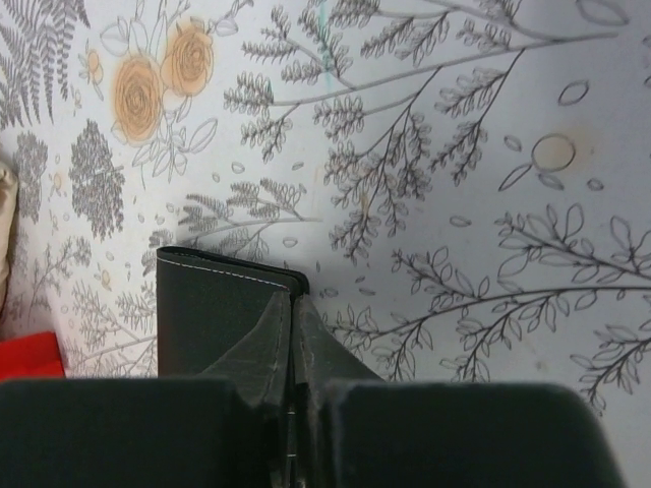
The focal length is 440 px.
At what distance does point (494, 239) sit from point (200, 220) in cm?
11.8

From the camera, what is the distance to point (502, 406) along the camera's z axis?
3.3cm

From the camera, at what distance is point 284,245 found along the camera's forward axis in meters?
0.16

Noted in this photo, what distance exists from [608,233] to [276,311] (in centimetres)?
8.3

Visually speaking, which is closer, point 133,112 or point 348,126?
point 348,126

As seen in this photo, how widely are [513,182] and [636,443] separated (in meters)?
0.07

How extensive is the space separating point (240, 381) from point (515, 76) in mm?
96

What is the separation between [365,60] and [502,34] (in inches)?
1.51

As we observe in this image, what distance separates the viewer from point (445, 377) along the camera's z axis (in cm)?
13.1

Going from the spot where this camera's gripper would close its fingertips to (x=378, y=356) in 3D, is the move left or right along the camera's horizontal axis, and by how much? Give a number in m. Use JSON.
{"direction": "right", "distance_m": 0.028}

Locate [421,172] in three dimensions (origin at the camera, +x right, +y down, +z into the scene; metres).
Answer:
(0.027, -0.020, 0.127)

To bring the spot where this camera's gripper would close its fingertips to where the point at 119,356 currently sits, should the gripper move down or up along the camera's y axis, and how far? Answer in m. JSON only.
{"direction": "down", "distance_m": 0.043}

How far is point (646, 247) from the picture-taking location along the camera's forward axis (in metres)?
0.10

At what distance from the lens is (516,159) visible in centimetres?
11.3

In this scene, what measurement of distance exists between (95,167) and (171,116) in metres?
0.07

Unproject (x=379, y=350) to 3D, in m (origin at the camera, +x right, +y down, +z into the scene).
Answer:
(0.017, 0.034, 0.143)

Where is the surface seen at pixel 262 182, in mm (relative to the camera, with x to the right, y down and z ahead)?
(-23, -23, 162)

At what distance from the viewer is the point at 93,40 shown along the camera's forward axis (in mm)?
213

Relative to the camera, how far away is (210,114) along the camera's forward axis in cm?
17.2

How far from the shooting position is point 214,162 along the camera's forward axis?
175 millimetres

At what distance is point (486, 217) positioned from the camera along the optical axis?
11.9cm

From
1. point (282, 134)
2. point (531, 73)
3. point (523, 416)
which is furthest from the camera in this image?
point (282, 134)

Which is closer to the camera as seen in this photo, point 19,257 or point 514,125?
point 514,125

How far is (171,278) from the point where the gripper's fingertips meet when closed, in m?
0.06

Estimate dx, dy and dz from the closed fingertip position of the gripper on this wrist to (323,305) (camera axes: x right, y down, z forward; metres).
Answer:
(0.010, 0.001, 0.005)

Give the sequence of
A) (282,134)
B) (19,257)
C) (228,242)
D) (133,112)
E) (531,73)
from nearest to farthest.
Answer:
(531,73) → (282,134) → (228,242) → (133,112) → (19,257)

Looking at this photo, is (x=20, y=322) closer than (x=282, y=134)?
No
